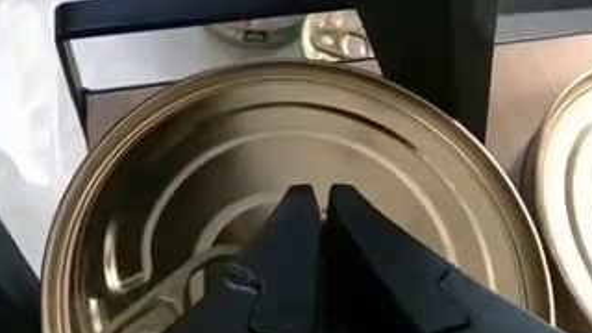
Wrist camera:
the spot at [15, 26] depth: 0.32 meters
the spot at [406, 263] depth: 0.08 meters
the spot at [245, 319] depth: 0.06 meters
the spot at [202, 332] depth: 0.06 meters
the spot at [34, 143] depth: 0.29 meters
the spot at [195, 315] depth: 0.06 meters
